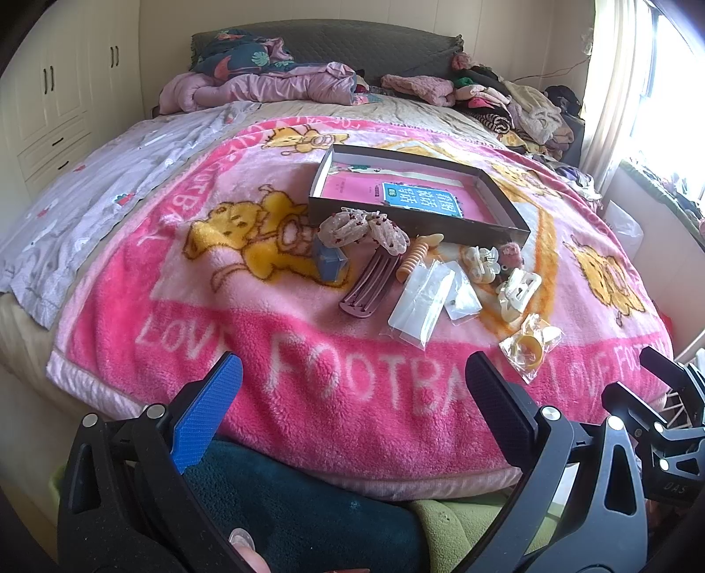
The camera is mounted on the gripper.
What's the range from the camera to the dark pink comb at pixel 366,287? 26.5 centimeters
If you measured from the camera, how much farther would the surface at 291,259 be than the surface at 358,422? 9.5 centimeters
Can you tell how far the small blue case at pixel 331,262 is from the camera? 25.4 centimeters
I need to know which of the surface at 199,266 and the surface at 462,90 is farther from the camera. The surface at 462,90
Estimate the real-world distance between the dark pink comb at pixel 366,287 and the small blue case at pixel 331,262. 4.2 centimeters
